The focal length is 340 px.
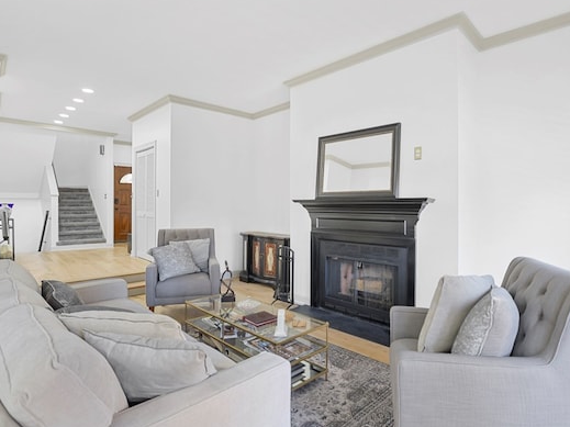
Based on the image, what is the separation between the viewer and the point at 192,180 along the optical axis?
513 centimetres

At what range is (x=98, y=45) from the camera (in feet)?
11.3

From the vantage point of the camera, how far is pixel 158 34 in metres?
3.21

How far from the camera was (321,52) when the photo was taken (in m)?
3.43

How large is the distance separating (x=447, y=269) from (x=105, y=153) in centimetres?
746

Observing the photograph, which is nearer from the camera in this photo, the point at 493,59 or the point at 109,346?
the point at 109,346

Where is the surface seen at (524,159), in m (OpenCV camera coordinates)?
(2.08, -0.47, 2.91)

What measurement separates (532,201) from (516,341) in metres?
1.91

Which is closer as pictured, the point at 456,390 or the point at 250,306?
the point at 456,390

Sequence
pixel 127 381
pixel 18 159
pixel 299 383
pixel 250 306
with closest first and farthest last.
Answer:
1. pixel 127 381
2. pixel 299 383
3. pixel 250 306
4. pixel 18 159

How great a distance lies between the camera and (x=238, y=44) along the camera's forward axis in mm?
3361

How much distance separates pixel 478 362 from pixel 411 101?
2.41 meters

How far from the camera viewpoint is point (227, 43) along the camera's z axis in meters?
3.35

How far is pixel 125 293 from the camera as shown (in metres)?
2.85

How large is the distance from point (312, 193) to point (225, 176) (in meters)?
2.03

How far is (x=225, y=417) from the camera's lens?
3.50ft

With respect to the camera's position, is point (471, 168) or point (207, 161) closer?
point (471, 168)

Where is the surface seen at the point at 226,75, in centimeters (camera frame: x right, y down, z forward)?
(-68, -163, 411)

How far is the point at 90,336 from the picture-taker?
1097 mm

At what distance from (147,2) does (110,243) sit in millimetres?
6505

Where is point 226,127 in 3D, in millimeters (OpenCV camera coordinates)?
(-904, -1342, 5447)

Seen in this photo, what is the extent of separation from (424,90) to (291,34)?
1289mm

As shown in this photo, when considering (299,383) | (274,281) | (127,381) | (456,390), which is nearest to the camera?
(127,381)
